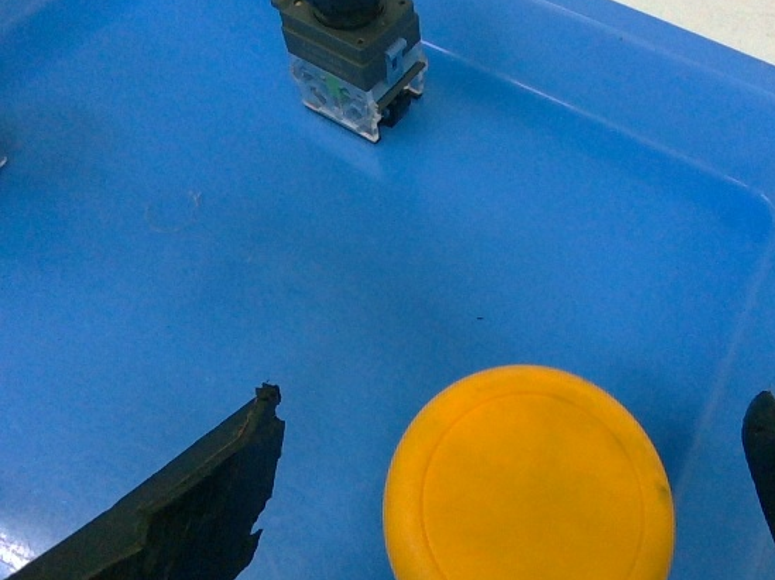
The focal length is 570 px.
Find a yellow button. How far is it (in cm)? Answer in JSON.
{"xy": [527, 488], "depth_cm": 7.5}
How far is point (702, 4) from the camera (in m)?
0.235
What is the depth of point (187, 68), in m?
0.209
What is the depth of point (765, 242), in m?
0.178
